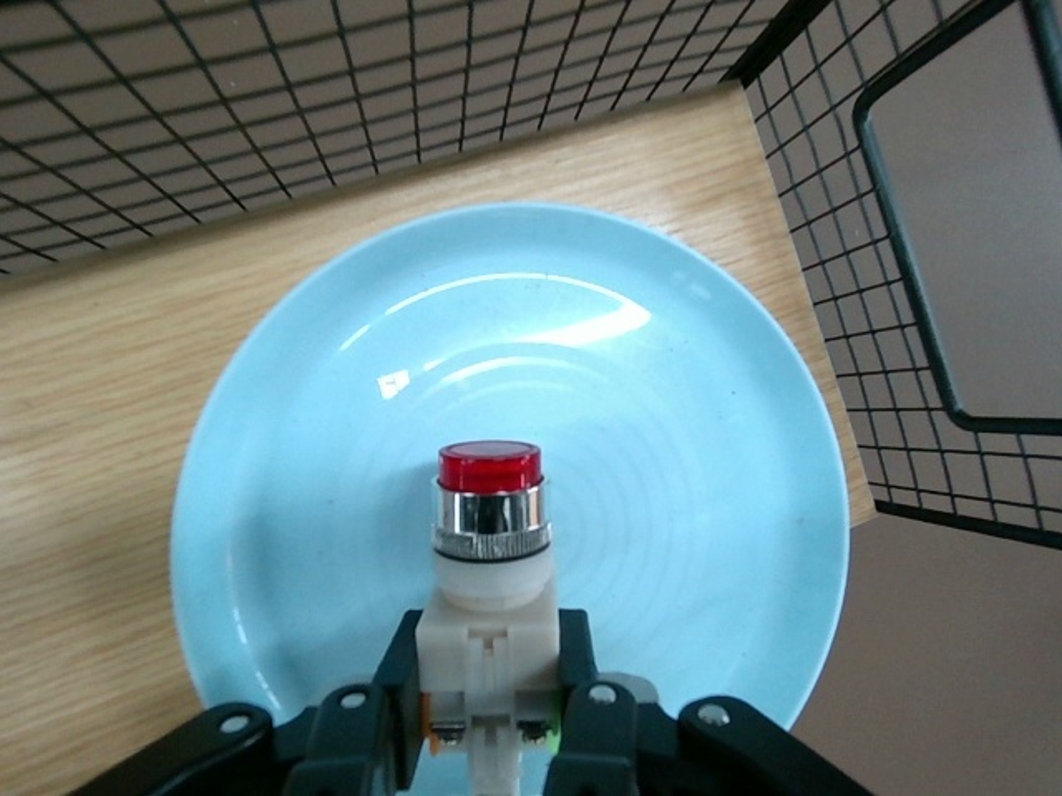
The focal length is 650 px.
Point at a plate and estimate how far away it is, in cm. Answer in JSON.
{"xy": [316, 498], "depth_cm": 18.1}
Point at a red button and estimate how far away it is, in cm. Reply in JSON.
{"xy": [492, 470], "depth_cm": 14.1}
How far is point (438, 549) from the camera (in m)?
0.146
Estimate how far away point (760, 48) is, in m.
0.187
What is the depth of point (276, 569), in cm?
17.8
